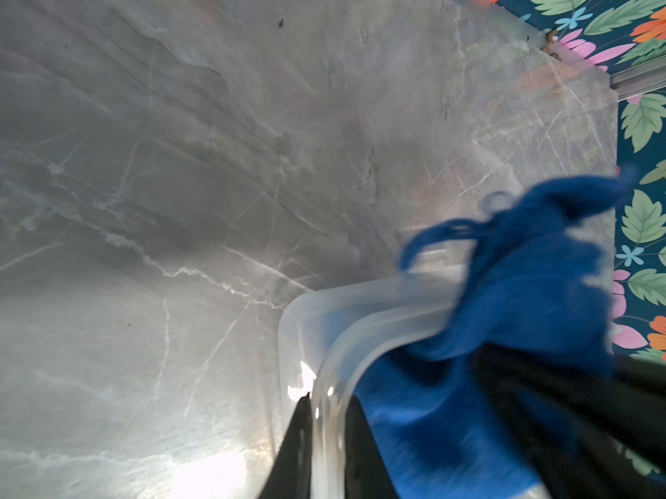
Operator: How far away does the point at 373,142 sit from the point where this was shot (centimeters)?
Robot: Around 19 cm.
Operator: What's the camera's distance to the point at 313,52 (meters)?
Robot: Around 0.17 m.
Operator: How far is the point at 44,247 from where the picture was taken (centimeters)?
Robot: Around 11 cm.
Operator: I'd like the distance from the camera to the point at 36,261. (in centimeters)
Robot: Around 11 cm.
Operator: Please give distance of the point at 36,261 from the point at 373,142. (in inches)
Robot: Around 7 in.
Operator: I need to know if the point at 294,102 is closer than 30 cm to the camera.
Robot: Yes.
